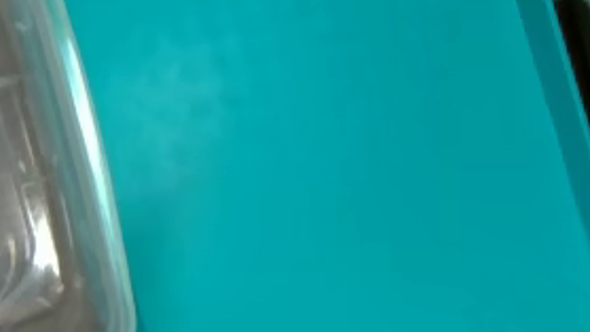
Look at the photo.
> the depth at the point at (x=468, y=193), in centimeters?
39.9 centimeters
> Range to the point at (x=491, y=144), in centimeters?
40.8 centimeters
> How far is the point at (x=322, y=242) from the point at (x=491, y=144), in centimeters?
12.4 centimeters
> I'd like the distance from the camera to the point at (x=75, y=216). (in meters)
0.255 meters
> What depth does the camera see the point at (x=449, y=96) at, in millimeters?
399 millimeters
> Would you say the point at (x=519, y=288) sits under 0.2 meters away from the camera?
no
